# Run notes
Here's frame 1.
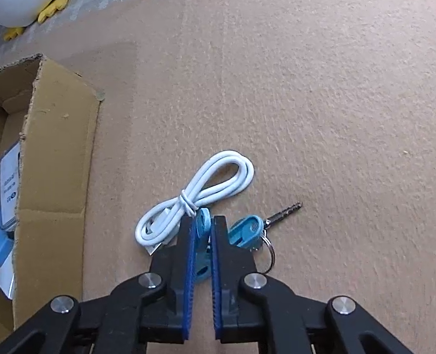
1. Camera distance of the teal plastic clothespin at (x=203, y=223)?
The teal plastic clothespin at (x=203, y=223) sits 0.12 meters from the camera.
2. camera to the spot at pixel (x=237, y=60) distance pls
From the lens, the spot at pixel (x=237, y=60) is about 0.17 meters away.
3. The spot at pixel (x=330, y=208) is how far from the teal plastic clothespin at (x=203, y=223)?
The distance separating the teal plastic clothespin at (x=203, y=223) and the spot at pixel (x=330, y=208) is roughly 0.07 meters.
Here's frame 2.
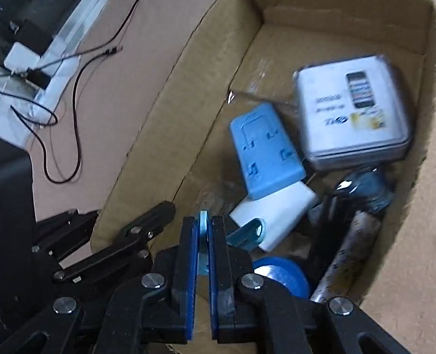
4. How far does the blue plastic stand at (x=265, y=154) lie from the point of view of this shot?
The photo places the blue plastic stand at (x=265, y=154) at a depth of 0.19 meters.
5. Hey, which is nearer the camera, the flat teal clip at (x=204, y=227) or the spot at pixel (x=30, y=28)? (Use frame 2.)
Out of the flat teal clip at (x=204, y=227) and the spot at pixel (x=30, y=28), closest to the camera is the flat teal clip at (x=204, y=227).
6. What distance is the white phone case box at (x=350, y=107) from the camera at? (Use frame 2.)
From the lens, the white phone case box at (x=350, y=107) is about 0.16 meters away.
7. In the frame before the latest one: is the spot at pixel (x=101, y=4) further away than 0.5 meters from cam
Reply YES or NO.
NO
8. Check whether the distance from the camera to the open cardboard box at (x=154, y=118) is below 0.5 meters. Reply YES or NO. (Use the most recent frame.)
YES
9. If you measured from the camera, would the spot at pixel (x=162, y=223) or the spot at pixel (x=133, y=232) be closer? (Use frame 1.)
Depth-wise, of the spot at pixel (x=162, y=223) and the spot at pixel (x=133, y=232), the nearer is the spot at pixel (x=162, y=223).
